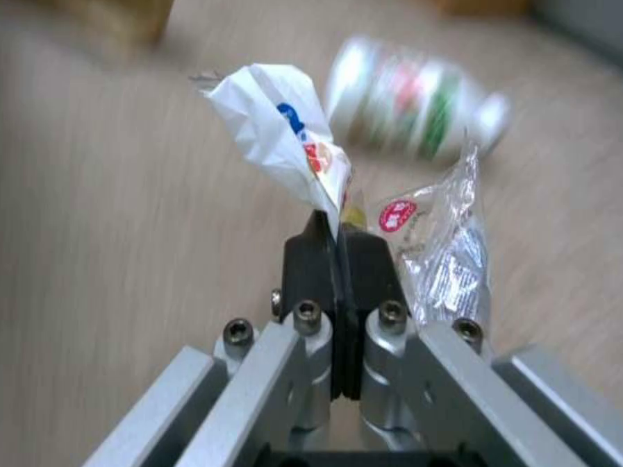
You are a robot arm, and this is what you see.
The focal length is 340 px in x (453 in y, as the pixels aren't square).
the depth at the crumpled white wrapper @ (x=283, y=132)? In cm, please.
The z-distance from the camera to the crumpled white wrapper @ (x=283, y=132) is 13.0 cm.
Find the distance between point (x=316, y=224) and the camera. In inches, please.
Point (x=316, y=224) appears at a camera distance of 5.3 in.
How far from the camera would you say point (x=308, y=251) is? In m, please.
Point (x=308, y=251) appears at a camera distance of 0.124 m.
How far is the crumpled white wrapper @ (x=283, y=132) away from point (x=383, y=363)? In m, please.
Point (x=383, y=363) lies at a distance from the crumpled white wrapper @ (x=283, y=132) of about 0.073 m.
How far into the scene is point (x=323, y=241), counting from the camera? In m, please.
Along the camera's viewing axis, point (x=323, y=241) is 0.129 m out.
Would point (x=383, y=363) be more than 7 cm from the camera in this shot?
yes
